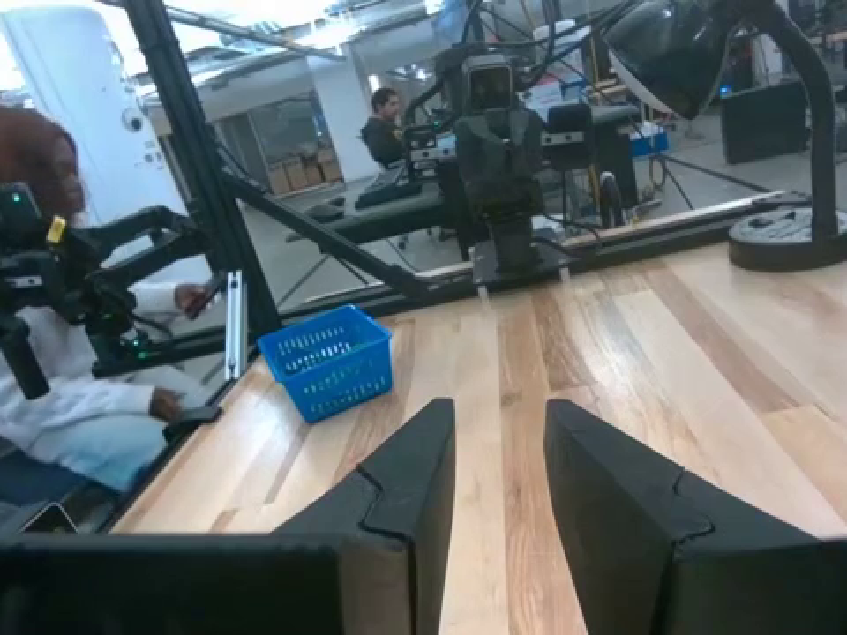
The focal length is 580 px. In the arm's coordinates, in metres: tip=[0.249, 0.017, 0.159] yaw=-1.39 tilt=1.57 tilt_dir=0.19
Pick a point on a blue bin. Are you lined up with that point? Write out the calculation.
Blue bin: at (316, 369)
Going straight down, the gripper lands: below the image
Gap right in the image ≈ -0.162 m
Gap up in the image ≈ 0.374 m
Image right, in the arm's axes = (cos(yaw), sin(yaw)) = (cos(-1.39), sin(-1.39)) = (0.180, -0.984)
Image up, in the arm's axes = (-sin(yaw), cos(yaw)) = (0.984, 0.180)
Move = gap right × image right + gap up × image up = -0.162 × (0.180, -0.984) + 0.374 × (0.984, 0.180) = (0.339, 0.227) m
New position = tip + move = (0.249, 0.017) + (0.339, 0.227) = (0.588, 0.244) m
Length of the move = √(0.339² + 0.227²) = 0.408 m
Lined up (within 0.02 m)? 0.408 ≥ 0.02, so no
